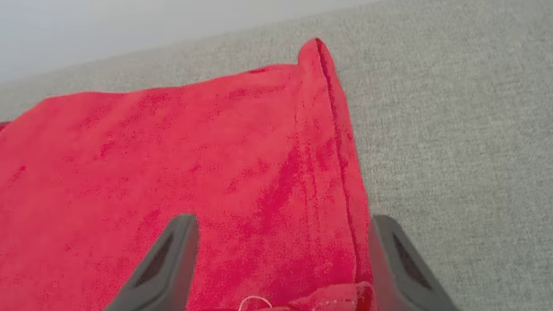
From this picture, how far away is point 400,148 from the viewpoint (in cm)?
20.5

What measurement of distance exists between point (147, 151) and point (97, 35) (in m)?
0.339

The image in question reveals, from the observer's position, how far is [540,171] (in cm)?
18.2

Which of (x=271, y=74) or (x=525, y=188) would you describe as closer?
(x=525, y=188)

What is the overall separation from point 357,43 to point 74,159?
0.176 meters

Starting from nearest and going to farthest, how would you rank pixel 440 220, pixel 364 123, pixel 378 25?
pixel 440 220, pixel 364 123, pixel 378 25

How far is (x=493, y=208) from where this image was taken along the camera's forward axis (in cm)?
17.7

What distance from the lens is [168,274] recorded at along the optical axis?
0.087m

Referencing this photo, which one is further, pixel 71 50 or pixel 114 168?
pixel 71 50

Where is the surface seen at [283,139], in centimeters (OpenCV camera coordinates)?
(0.4, -0.7, 21.4)

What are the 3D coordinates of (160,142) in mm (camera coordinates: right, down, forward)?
(-62, -6, 238)

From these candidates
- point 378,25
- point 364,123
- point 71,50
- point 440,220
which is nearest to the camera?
point 440,220

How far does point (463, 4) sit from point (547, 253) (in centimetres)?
16.9

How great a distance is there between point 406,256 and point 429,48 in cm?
18.1

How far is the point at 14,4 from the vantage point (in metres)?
0.481

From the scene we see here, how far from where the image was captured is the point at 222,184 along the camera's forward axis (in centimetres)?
21.0

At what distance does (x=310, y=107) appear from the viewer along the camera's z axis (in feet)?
0.719

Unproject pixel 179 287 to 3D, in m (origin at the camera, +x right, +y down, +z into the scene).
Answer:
(-0.019, 0.026, 0.088)

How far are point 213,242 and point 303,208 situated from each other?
0.041 meters

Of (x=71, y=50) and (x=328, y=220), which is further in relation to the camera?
(x=71, y=50)

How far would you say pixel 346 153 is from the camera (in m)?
0.204

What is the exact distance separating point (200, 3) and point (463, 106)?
347 mm

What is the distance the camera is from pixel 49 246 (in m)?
0.213
